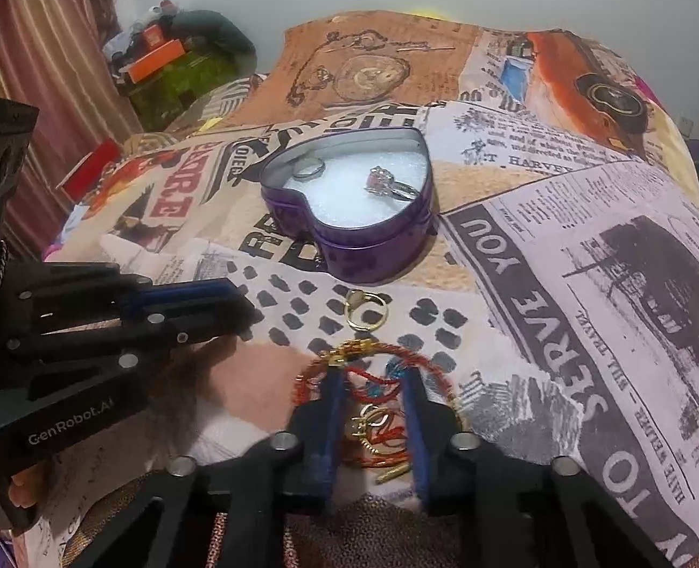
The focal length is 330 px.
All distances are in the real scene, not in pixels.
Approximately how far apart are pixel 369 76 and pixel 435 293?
1.594 feet

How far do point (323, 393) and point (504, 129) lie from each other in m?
0.231

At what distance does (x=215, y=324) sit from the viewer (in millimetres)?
131

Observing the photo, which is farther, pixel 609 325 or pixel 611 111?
pixel 611 111

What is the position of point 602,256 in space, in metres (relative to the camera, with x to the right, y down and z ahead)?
(0.132, -0.016, 0.138)

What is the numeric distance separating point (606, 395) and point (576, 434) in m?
0.021

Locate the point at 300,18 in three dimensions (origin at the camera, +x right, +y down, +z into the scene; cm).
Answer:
(-24.5, -123.0, 116.1)

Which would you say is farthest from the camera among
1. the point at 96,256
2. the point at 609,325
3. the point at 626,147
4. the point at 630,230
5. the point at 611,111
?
the point at 611,111

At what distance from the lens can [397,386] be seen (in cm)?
12.1

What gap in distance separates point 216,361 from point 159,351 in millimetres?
34

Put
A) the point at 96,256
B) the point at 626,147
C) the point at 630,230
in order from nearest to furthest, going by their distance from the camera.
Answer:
the point at 630,230 → the point at 96,256 → the point at 626,147

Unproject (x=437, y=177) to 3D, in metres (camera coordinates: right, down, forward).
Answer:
(0.056, -0.069, 0.203)

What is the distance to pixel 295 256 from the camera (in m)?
0.184

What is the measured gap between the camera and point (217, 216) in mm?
217

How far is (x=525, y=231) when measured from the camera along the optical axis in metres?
0.159

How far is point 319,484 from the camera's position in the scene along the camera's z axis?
0.065 m

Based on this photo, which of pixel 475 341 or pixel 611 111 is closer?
pixel 475 341

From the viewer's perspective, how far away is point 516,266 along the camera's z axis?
14.6 cm

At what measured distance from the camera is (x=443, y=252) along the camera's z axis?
0.163 meters

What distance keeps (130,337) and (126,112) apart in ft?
6.409

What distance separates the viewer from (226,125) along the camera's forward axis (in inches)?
19.78

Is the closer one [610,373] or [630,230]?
[610,373]

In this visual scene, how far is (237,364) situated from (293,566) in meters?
0.085
